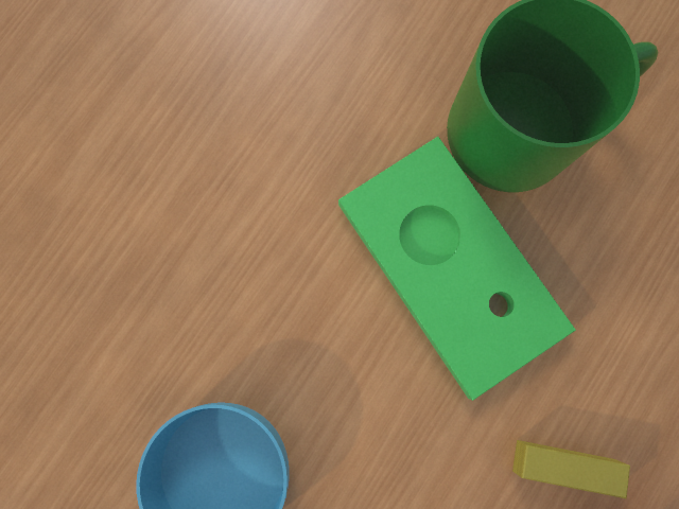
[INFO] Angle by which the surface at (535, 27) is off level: 90°
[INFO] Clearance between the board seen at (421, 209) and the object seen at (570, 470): 4 cm
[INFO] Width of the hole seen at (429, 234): 4 cm
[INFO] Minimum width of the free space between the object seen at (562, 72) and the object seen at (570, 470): 15 cm
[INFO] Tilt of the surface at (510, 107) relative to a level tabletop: 0°
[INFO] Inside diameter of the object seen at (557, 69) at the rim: 8 cm
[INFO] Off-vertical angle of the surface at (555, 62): 0°
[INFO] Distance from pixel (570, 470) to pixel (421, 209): 17 cm
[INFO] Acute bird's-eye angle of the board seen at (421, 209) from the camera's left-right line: 57°
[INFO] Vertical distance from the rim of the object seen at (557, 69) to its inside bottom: 8 cm
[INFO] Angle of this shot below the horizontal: 81°
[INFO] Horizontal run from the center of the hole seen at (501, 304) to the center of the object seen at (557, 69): 11 cm
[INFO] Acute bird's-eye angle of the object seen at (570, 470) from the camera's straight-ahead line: 76°
